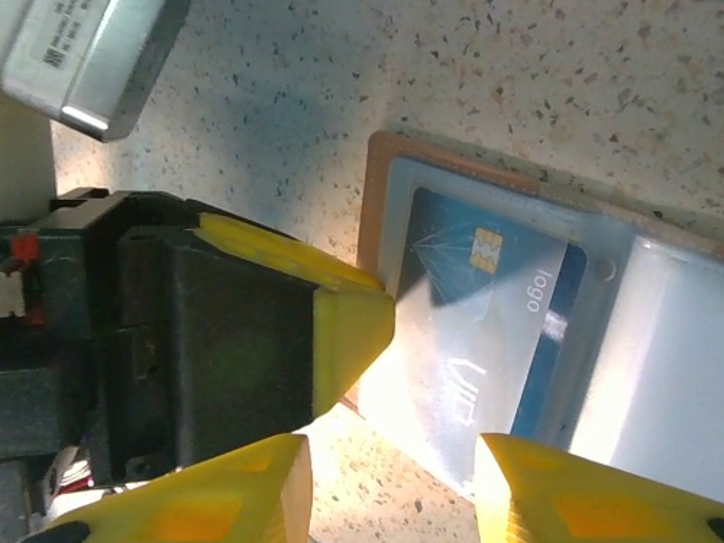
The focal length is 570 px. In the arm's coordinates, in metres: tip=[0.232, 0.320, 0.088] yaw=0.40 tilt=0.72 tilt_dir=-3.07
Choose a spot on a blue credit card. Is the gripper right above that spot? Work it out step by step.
Blue credit card: pixel (490, 283)
Going straight down, the gripper lands at: (564, 336)
Gap right in the image ≈ -0.022 m
Gap up in the image ≈ 0.010 m
Image right, in the arm's axes = (cos(yaw), sin(yaw)) = (cos(0.40), sin(0.40)) = (0.921, 0.389)
Image up, in the arm's axes = (-sin(yaw), cos(yaw)) = (-0.389, 0.921)
Move = gap right × image right + gap up × image up = -0.022 × (0.921, 0.389) + 0.010 × (-0.389, 0.921) = (-0.024, 0.001) m
Target = tip + move = (0.232, 0.320) + (-0.024, 0.001) = (0.208, 0.321) m
Distance to move = √((-0.024)² + 0.001²) = 0.024 m
Lined up (within 0.02 m)? 0.024 ≥ 0.02, so no
